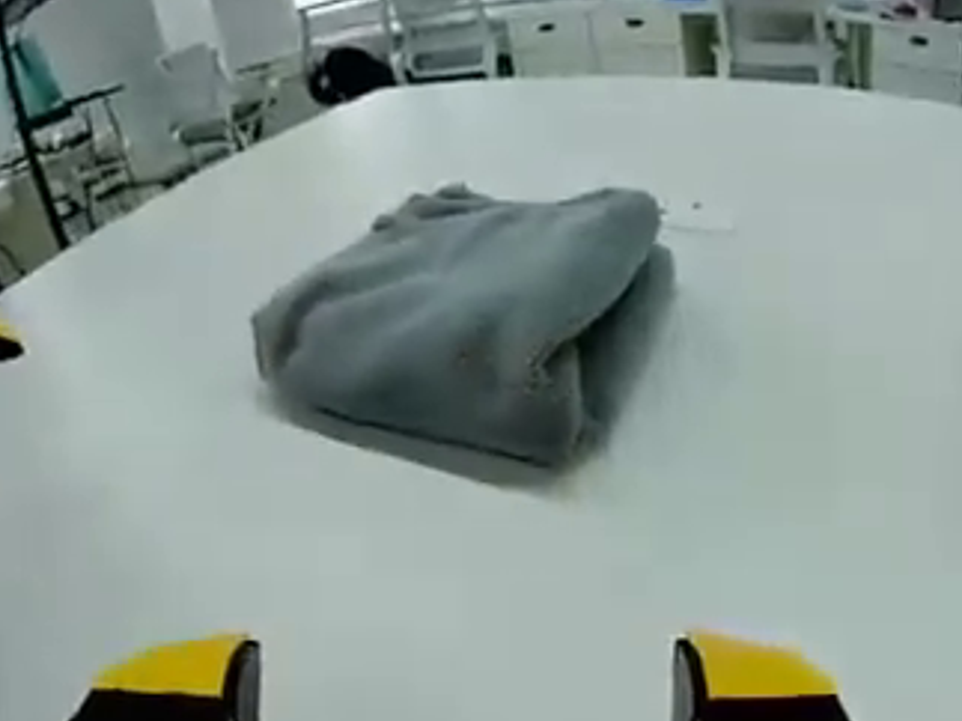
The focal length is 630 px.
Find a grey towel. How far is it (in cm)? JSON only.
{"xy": [483, 323], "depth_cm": 26.8}
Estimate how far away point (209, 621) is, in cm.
21.6
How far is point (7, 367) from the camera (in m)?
0.445
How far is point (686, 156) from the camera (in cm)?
55.4
